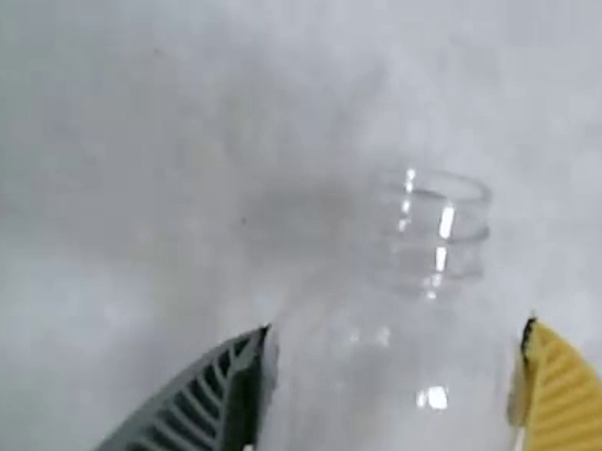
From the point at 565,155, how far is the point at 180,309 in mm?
81

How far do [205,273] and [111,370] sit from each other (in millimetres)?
31

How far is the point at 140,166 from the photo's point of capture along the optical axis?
0.431 feet

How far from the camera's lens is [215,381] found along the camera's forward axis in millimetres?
127

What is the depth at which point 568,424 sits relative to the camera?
11.1 cm

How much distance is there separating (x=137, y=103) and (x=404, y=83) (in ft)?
0.16

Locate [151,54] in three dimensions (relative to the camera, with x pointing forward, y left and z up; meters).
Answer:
(0.124, 0.026, 0.030)

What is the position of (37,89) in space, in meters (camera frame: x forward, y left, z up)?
(0.128, 0.046, 0.024)

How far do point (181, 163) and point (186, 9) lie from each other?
0.089 feet

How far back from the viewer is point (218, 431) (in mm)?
113

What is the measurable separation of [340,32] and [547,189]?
0.05 metres

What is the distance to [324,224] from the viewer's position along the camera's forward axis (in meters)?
0.13

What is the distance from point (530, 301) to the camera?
135 mm

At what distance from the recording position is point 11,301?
14.4cm

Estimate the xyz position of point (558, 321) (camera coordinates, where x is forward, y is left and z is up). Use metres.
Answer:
(0.136, -0.052, -0.019)

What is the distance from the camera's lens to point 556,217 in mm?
129

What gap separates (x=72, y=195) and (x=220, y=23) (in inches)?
1.70

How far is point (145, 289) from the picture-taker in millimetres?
140
